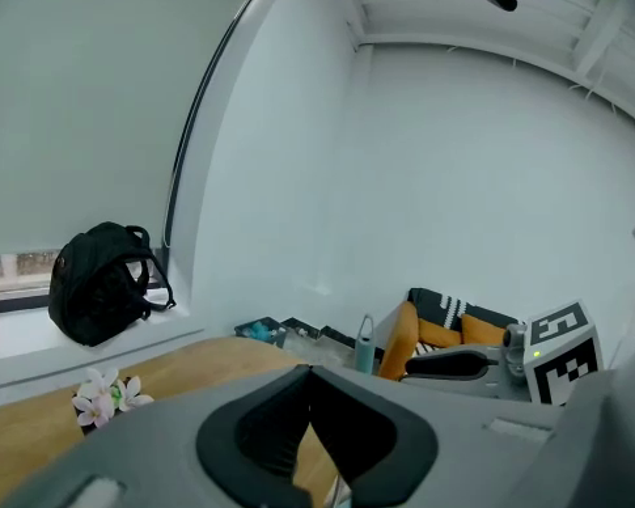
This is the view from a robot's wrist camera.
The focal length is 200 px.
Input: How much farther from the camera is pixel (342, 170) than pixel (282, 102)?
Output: about 652 mm
